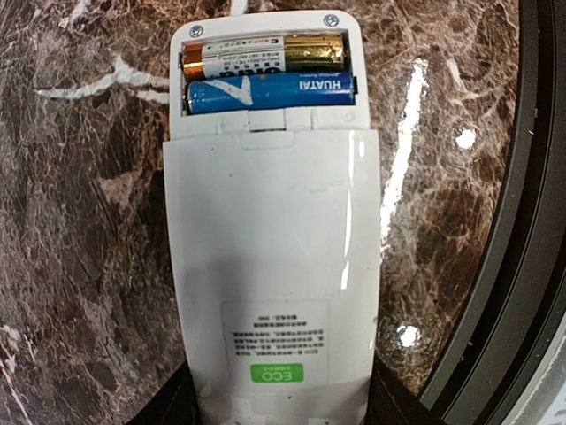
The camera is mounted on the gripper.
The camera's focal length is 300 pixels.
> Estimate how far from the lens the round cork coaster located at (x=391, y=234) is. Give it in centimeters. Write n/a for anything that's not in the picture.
n/a
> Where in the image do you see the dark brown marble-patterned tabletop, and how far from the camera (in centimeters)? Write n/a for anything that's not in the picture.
(x=80, y=222), 9.7 cm
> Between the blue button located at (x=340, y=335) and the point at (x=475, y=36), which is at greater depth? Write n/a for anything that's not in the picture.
n/a
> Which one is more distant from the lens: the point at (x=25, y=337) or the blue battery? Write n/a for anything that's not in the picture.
the point at (x=25, y=337)
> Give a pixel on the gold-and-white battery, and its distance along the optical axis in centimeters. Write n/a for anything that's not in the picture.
(x=266, y=57), 7.0 cm
